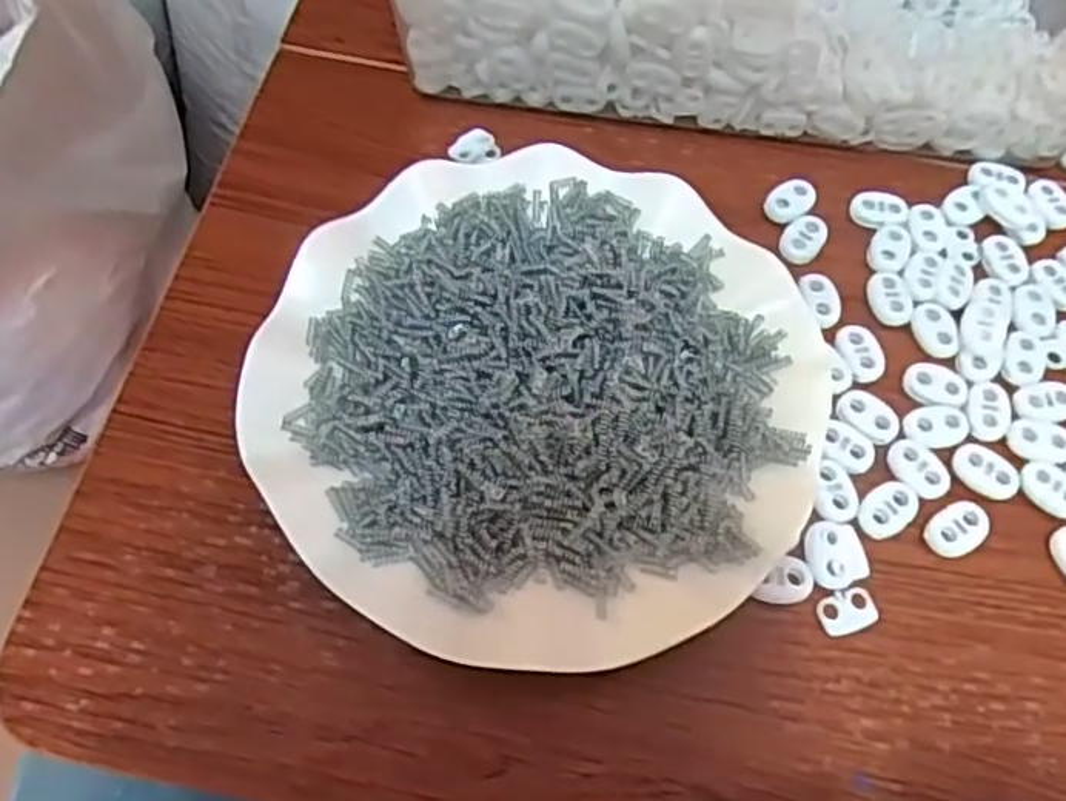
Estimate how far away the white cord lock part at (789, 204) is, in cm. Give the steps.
Edges: (764, 214), (814, 187)
True span ≈ 2.3 cm
Span in the image = sqrt((814 - 764)^2 + (214 - 187)^2) = 57 px
Focal length ≈ 870 px
Distance = focal length * true span / span in the image = 870 * 2.3 / 57 = 35.1 cm
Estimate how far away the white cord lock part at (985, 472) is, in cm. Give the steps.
Edges: (953, 453), (1018, 491)
True span ≈ 2.6 cm
Span in the image = sqrt((1018 - 953)^2 + (491 - 453)^2) = 75 px
Distance = focal length * true span / span in the image = 870 * 2.6 / 75 = 30.2 cm
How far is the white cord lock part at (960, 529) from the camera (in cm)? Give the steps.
Edges: (929, 549), (985, 511)
True span ≈ 2.2 cm
Span in the image = sqrt((985 - 929)^2 + (549 - 511)^2) = 68 px
Distance = focal length * true span / span in the image = 870 * 2.2 / 68 = 28.1 cm
